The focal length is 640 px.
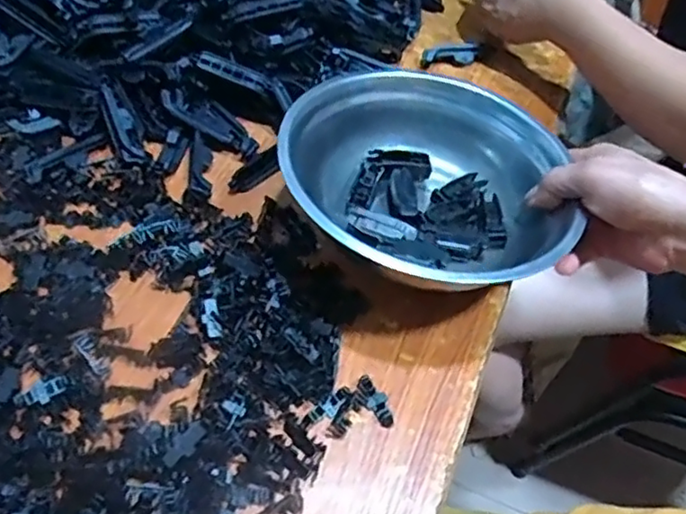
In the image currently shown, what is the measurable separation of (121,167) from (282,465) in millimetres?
271

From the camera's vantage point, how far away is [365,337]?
1.394ft

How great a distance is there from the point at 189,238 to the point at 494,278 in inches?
8.67

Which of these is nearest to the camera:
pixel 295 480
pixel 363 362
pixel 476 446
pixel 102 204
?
pixel 295 480

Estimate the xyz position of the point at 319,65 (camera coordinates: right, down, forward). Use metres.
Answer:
(-0.021, -0.169, 0.560)

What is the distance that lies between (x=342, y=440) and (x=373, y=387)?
0.04 meters

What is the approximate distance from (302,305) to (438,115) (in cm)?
18.6

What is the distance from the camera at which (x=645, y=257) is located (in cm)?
40.5

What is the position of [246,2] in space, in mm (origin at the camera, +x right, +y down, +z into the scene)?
(-79, -211, 525)

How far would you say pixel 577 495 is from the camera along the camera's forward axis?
95.3 cm

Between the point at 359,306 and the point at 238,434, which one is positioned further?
the point at 359,306

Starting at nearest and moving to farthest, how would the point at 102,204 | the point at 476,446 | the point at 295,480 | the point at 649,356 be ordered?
the point at 295,480
the point at 102,204
the point at 649,356
the point at 476,446

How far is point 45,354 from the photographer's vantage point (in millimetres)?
396

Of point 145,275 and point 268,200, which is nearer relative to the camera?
point 145,275

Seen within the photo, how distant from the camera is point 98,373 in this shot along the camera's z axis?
394 mm

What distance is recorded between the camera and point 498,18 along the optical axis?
57.8 cm

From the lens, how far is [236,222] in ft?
1.54

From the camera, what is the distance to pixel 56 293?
425 millimetres

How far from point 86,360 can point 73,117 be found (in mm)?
212

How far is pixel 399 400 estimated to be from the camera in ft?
1.30

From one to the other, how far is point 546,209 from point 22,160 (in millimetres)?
396

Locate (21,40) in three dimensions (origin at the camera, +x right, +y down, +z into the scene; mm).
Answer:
(-274, -184, 541)
